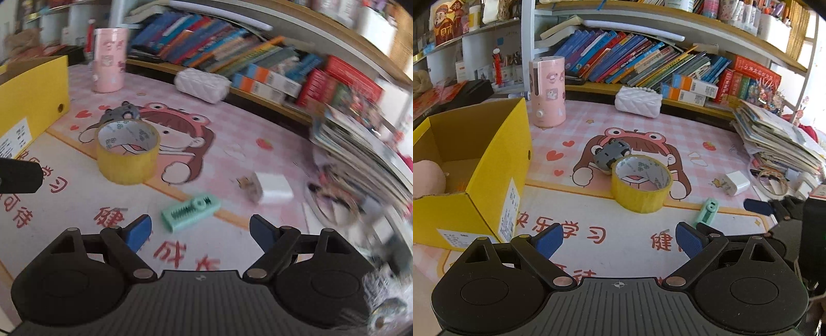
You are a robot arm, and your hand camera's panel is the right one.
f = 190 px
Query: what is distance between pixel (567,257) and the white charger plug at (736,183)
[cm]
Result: Around 31.4 centimeters
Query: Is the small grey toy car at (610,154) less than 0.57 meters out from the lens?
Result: Yes
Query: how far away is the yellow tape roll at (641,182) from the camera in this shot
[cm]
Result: Around 33.3 centimeters
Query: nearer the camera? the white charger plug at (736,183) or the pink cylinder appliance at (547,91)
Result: The white charger plug
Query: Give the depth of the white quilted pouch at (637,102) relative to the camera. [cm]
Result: Around 49.0 centimeters
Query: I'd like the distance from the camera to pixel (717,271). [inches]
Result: Around 2.4 inches
